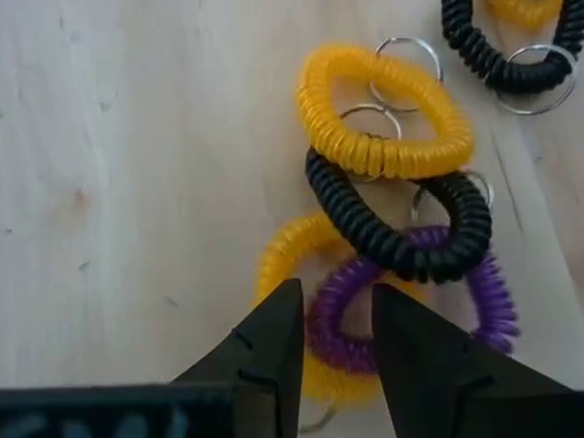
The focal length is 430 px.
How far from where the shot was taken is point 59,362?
111 millimetres

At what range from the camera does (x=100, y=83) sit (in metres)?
0.131

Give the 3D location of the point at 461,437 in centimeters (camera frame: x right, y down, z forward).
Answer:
(2.4, 3.2, 6.0)

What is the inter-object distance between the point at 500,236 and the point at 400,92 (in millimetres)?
55

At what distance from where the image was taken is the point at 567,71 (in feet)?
0.452

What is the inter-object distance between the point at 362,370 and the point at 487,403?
0.060 m

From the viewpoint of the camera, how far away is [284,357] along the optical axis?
6.8cm

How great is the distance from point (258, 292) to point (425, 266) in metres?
0.044

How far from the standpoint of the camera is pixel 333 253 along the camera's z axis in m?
0.123

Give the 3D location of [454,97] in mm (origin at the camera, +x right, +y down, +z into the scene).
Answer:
(55, -41, 142)

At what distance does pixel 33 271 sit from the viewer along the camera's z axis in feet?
0.381

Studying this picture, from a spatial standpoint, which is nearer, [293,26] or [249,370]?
[249,370]

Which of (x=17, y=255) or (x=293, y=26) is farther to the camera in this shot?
(x=293, y=26)

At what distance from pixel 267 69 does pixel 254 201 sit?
45mm

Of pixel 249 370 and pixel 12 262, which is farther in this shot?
pixel 12 262

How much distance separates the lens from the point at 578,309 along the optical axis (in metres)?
0.129

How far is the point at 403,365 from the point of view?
0.266 feet
